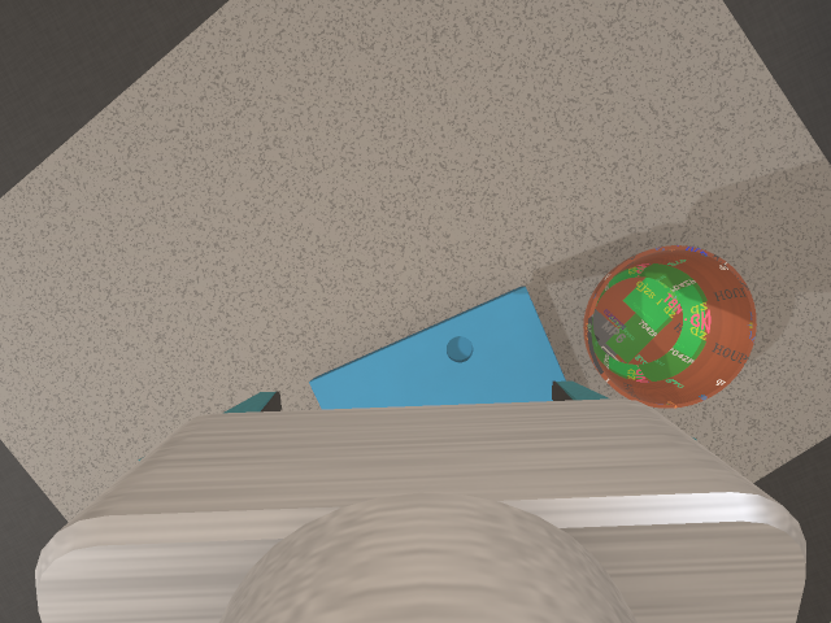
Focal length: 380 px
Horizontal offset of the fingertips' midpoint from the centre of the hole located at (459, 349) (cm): 2.3 centimeters
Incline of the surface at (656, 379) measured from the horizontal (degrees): 61°
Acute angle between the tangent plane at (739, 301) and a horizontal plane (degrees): 79°
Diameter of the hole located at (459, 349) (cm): 1.6 centimeters
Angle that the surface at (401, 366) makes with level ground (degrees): 0°
